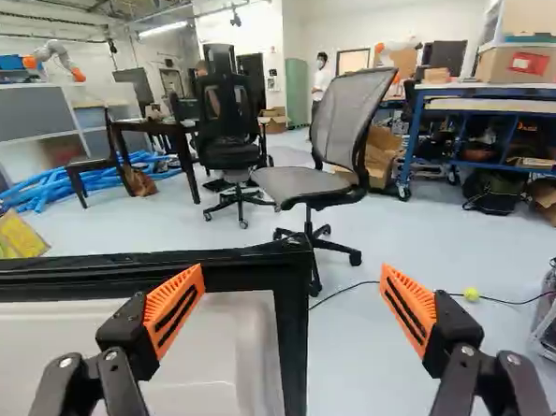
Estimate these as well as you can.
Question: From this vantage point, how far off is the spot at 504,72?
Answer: 143.4 cm

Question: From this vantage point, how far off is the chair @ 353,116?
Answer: 109.6 cm

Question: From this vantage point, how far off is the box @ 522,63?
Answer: 137.6 cm

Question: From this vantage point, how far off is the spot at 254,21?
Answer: 551.1 cm

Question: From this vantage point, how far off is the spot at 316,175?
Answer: 127.0 cm

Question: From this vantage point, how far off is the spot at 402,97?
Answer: 364.4 cm

